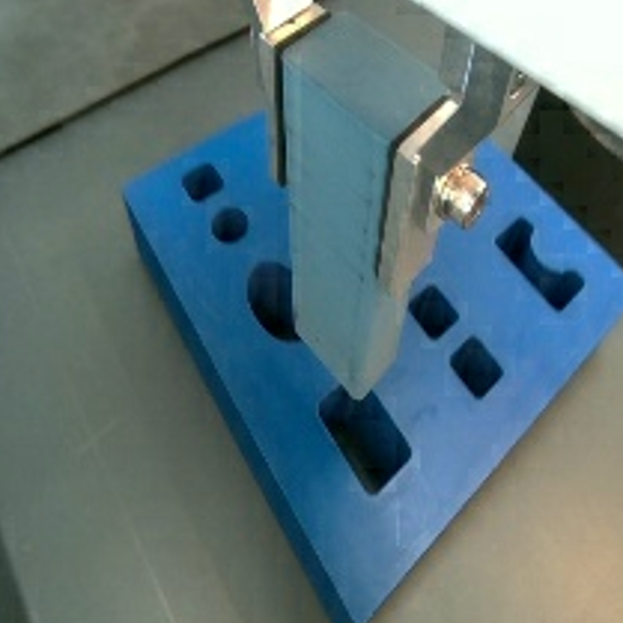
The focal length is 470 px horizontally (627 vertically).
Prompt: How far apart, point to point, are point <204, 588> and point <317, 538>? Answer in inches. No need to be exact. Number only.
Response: 3

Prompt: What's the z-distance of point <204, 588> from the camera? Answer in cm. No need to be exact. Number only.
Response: 24

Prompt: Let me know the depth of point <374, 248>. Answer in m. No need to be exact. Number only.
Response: 0.13

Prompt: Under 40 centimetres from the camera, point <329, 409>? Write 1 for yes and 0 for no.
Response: 1

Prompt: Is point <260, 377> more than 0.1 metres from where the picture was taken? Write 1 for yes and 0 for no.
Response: 1

